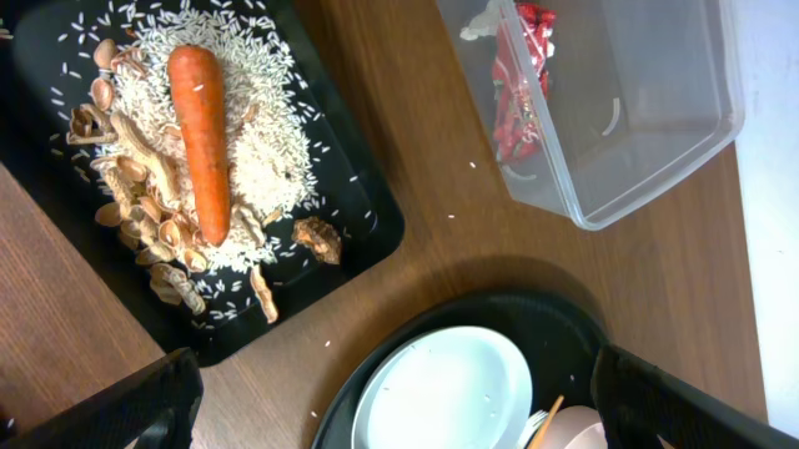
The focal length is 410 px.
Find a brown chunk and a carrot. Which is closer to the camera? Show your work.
Brown chunk: at (315, 236), depth ~ 30.6 cm
Carrot: at (192, 66), depth ~ 24.9 cm
Comparison: 24.9 < 30.6
Closer to the camera: carrot
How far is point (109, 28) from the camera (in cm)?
25.2
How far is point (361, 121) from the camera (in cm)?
32.2
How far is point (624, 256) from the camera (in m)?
0.451
